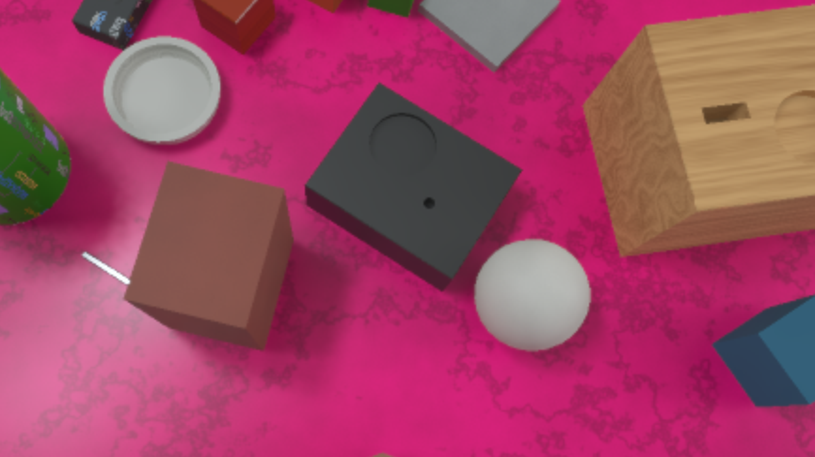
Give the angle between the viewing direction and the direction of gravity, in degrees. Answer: 19 deg.
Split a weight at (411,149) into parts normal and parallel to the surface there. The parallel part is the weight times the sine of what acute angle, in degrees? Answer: 0 deg.
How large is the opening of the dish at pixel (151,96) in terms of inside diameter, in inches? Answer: 2 inches.
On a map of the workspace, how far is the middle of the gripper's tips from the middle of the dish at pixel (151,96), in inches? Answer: 9 inches.
